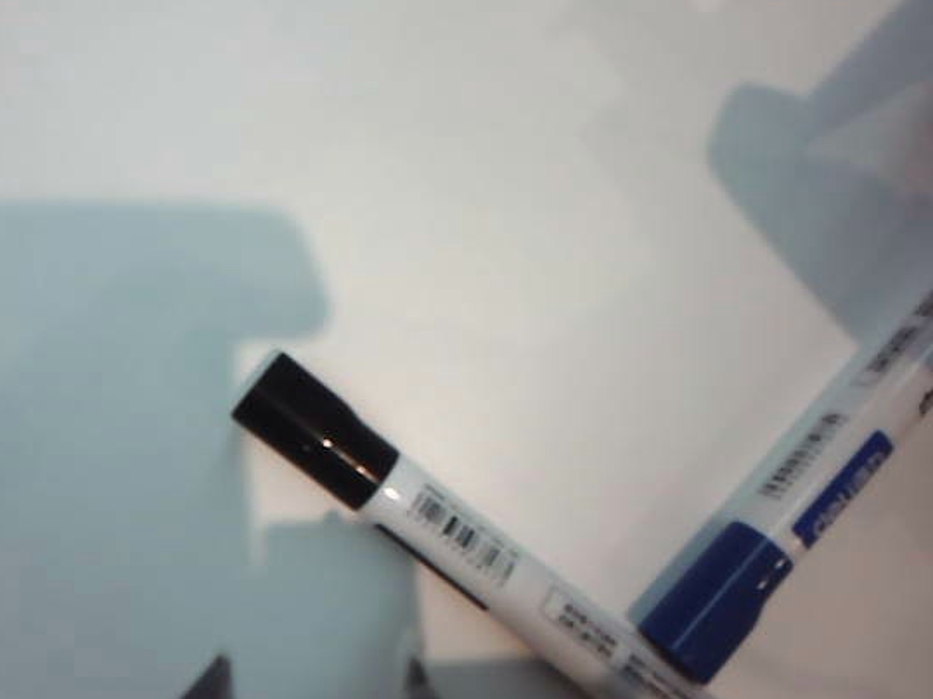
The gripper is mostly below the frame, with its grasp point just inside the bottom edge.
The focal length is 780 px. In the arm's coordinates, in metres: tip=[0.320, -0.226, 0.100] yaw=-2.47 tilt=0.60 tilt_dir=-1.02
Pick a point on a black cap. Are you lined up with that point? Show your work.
Black cap: at (288, 407)
Spot straight below the gripper: (319, 586)
Error right in the picture: about -0.008 m
Error up in the picture: about 0.035 m
Picture right, in the arm's axes = (cos(yaw), sin(yaw)) = (cos(-2.47), sin(-2.47)) = (-0.783, -0.622)
Picture up, in the arm's axes = (-sin(yaw), cos(yaw)) = (0.622, -0.783)
Move = error right * picture right + error up * picture up = -0.008 * (-0.783, -0.622) + 0.035 * (0.622, -0.783) = (0.028, -0.022) m
Goal = tip + move = (0.320, -0.226) + (0.028, -0.022) = (0.348, -0.248) m
Distance to move = sqrt(0.028^2 + (-0.022)^2) = 0.036 m
Lined up (within 0.02 m)? 0.036 >= 0.02, so no
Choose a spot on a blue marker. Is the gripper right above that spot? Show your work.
Blue marker: at (816, 474)
Spot straight below the gripper: (319, 586)
Error right in the picture: about 0.102 m
Error up in the picture: about 0.025 m
Picture right, in the arm's axes = (cos(yaw), sin(yaw)) = (cos(-2.47), sin(-2.47)) = (-0.783, -0.622)
Picture up, in the arm's axes = (-sin(yaw), cos(yaw)) = (0.622, -0.783)
Move = error right * picture right + error up * picture up = 0.102 * (-0.783, -0.622) + 0.025 * (0.622, -0.783) = (-0.064, -0.083) m
Goal = tip + move = (0.320, -0.226) + (-0.064, -0.083) = (0.256, -0.309) m
Distance to move = sqrt((-0.064)^2 + (-0.083)^2) = 0.105 m
Lined up (within 0.02 m)? 0.105 >= 0.02, so no
